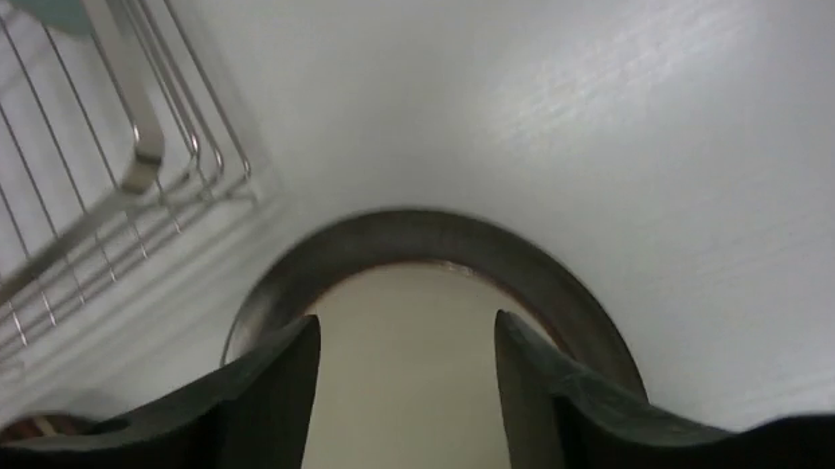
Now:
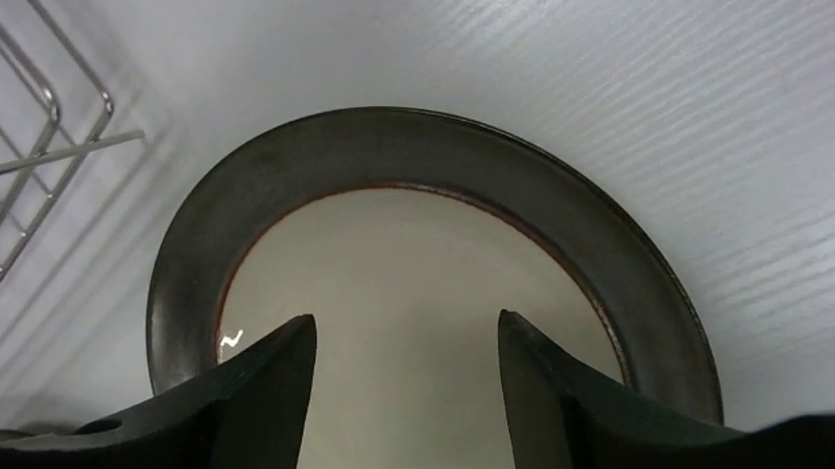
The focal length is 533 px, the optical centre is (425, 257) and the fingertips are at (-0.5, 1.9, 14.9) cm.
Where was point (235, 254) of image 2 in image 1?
[310, 299]
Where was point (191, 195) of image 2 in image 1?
[286, 251]
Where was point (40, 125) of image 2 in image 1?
[183, 167]
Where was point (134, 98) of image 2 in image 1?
[257, 171]
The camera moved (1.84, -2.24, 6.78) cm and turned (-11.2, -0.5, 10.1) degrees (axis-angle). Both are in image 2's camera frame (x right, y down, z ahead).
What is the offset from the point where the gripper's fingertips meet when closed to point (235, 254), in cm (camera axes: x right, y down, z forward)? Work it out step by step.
Same point in image 1: (310, 299)
Lens distortion: small
Without the rotation = (310, 299) rotated by (11.2, 0.5, -10.1) degrees = (315, 214)
Parallax in x = 315 - 235 = 80 px
Pixels from centre = 315 - 425 = -110 px
Depth = (focal length * move right - pixels from centre * move ahead) / parallax = (533 * 1.84 - (-110) * 6.78) / 80 = (980.72 - (-745.8)) / 80 = 1726.52 / 80 = 21.6 cm
Right of the camera = (x - centre x) * depth / focal length = (235 - 425) * 21.6 / 533 = -7.7 cm
Down from the camera = (y - centre y) * depth / focal length = (254 - 257) * 21.6 / 533 = -0.1 cm
Offset = (right, down, depth) - fingertips = (-7.7, -0.1, 21.6) - (-0.5, 1.9, 14.9) = (-7.2, -2.0, 6.7) cm
If I closed now, would that point be between the fingertips? no
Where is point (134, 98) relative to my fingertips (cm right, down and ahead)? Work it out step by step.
Same point in image 1: (257, 171)
Lens distortion: small
Without the rotation = (257, 171) rotated by (11.2, 0.5, -10.1) degrees = (232, 93)
Parallax in x = 232 - 134 = 98 px
Pixels from centre = 232 - 425 = -193 px
Depth = (focal length * move right - pixels from centre * move ahead) / parallax = (533 * 1.84 - (-193) * 6.78) / 98 = (980.72 - (-1308.54)) / 98 = 2289.26 / 98 = 23.4 cm
Right of the camera ≈ -12.9 cm
Down from the camera ≈ -7.1 cm
Offset = (right, down, depth) - fingertips = (-12.9, -7.1, 23.4) - (-0.5, 1.9, 14.9) = (-12.4, -9.0, 8.5) cm
If I closed now, would that point be between the fingertips? no
